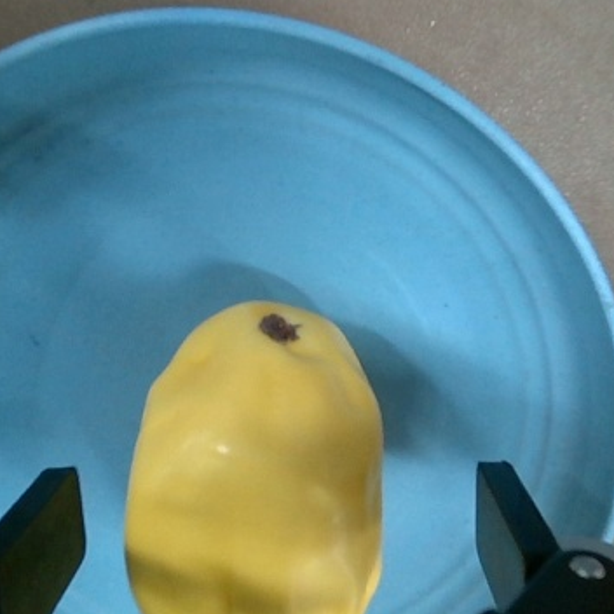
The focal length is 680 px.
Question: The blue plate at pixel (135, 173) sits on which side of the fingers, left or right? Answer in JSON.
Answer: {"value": "left"}

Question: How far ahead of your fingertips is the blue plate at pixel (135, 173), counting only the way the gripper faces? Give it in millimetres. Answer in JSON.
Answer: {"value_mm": 8}

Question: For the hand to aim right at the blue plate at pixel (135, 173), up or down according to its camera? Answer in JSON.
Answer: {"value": "up"}

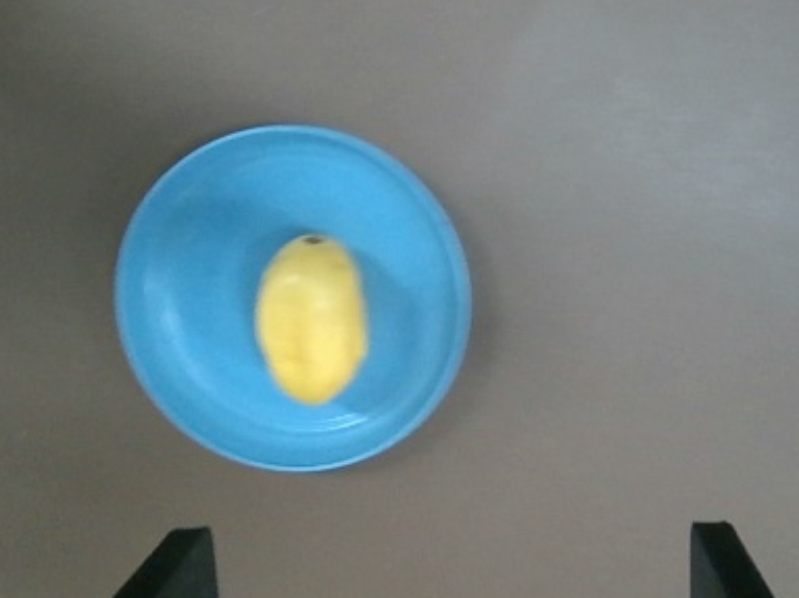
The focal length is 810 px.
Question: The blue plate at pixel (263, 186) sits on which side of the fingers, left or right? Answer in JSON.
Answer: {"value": "left"}

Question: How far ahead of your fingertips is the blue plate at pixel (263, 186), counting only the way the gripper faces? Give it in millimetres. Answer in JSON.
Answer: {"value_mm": 300}

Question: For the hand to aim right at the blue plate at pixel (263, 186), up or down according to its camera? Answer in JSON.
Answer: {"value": "up"}

